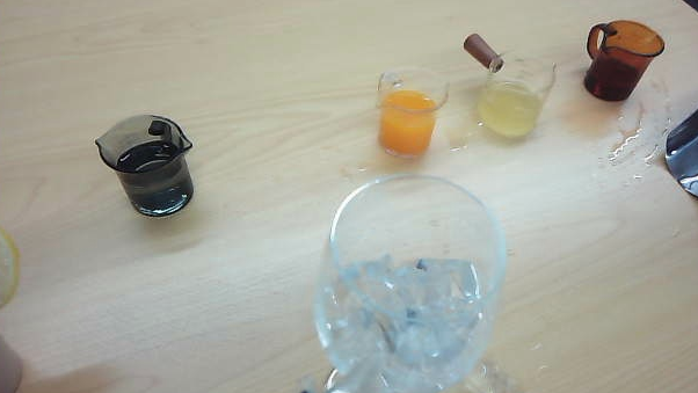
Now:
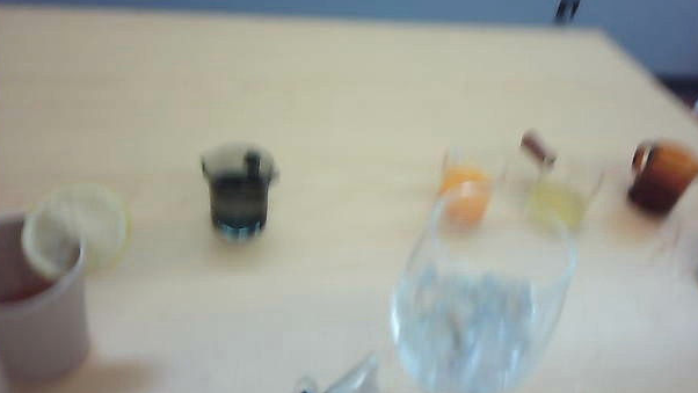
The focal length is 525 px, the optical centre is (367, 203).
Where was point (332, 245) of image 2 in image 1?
[270, 204]
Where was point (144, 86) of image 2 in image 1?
[30, 50]
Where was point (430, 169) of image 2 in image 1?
[369, 94]
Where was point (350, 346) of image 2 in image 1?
[303, 315]
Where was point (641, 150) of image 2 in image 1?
[595, 34]
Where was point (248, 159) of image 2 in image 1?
[153, 132]
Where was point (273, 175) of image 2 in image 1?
[186, 145]
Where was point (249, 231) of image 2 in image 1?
[176, 206]
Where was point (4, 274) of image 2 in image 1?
out of view
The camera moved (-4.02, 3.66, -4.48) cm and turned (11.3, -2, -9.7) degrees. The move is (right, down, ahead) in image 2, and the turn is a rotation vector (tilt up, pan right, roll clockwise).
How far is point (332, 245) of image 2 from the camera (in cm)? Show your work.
Same point in image 1: (270, 204)
Lens distortion: small
With the camera's turn undone = (270, 204) rotated by (-11.3, 2, 9.7) degrees = (280, 293)
Shift in x = 280 - 332 = -52 px
Pixels from centre = 280 - 367 = -87 px
Depth = (focal length * move right - pixels from centre * move ahead) / shift = (525 * (-4.02) - (-87) * (-4.48)) / (-52) = (-2110.5 - 389.76) / (-52) = -2500.26 / (-52) = 48.1 cm
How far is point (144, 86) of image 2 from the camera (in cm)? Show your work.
Same point in image 1: (30, 50)
Lens distortion: small
With the camera's turn undone = (30, 50) rotated by (-11.3, 2, 9.7) degrees = (90, 110)
Shift in x = 90 - 144 = -54 px
Pixels from centre = 90 - 367 = -277 px
Depth = (focal length * move right - pixels from centre * move ahead) / shift = (525 * (-4.02) - (-277) * (-4.48)) / (-54) = (-2110.5 - 1240.96) / (-54) = -3351.46 / (-54) = 62.1 cm
